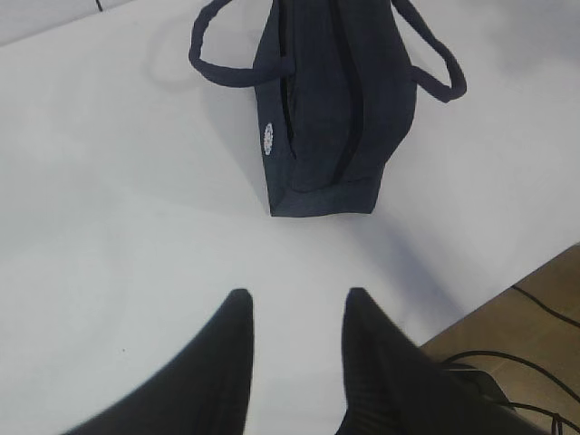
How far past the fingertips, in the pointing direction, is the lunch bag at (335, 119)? roughly 0.257m
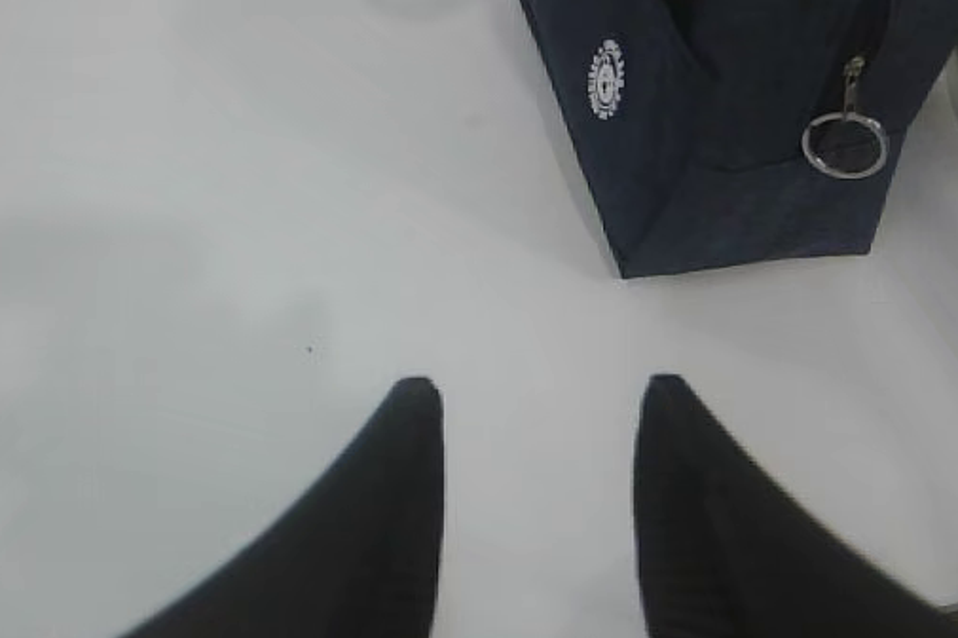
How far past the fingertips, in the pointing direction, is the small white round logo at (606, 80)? roughly 0.285m
